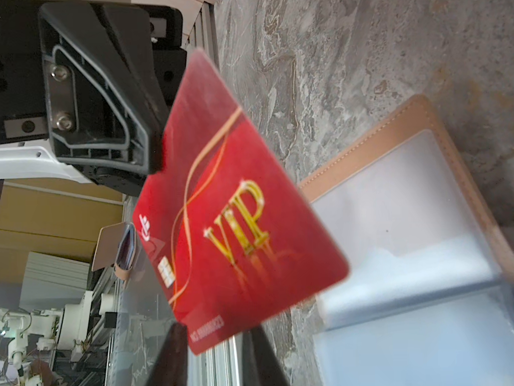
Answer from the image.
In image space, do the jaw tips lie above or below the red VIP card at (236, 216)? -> Below.
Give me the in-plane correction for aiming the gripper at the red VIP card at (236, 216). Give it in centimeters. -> Right: 0.7 cm, then up: 4.2 cm.
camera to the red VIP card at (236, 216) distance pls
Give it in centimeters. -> 7.4 cm.
